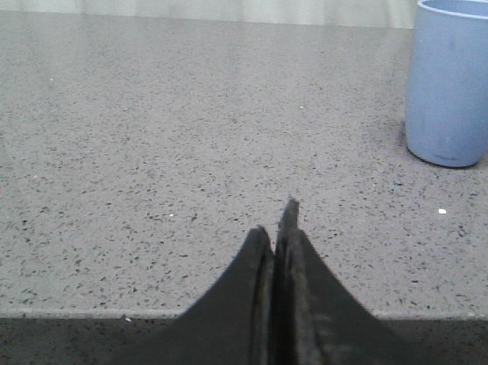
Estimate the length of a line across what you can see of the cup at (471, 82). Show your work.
Real size ≈ 12.0 cm
Edge pixels: (459, 166), (483, 0)
Size in pixels = sqrt((483 - 459)^2 + (166 - 0)^2) = 168 px
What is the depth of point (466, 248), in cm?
23.1
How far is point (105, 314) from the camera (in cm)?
18.2
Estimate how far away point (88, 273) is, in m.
0.202
